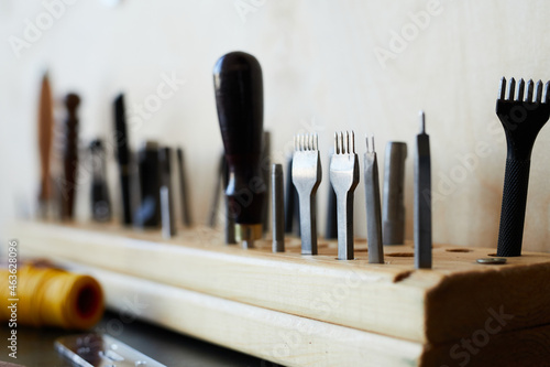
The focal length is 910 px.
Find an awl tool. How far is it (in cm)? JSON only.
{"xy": [242, 140], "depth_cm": 56.7}
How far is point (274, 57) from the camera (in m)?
0.730
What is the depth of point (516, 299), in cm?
46.8
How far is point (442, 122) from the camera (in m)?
0.591
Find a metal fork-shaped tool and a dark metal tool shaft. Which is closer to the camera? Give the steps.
Metal fork-shaped tool: pixel (344, 190), depth ≈ 50.2 cm
Dark metal tool shaft: pixel (422, 198), depth ≈ 45.2 cm
Comparison: 45.2 < 50.2
Closer: dark metal tool shaft
